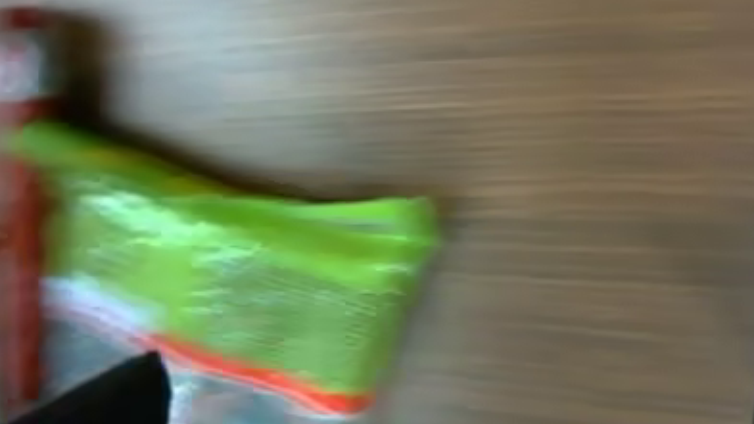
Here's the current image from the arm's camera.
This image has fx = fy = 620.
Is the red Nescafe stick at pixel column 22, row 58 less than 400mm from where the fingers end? Yes.
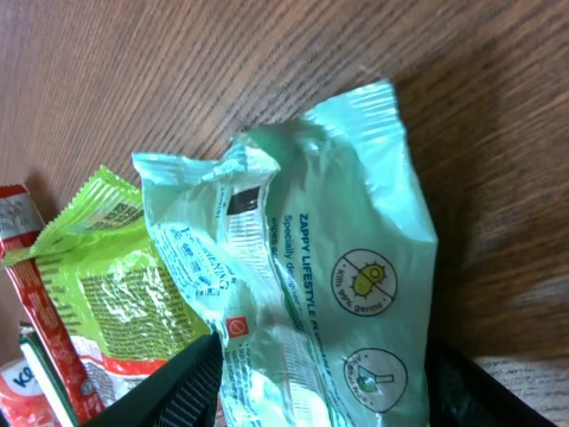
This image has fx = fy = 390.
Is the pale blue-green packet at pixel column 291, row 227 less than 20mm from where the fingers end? No.
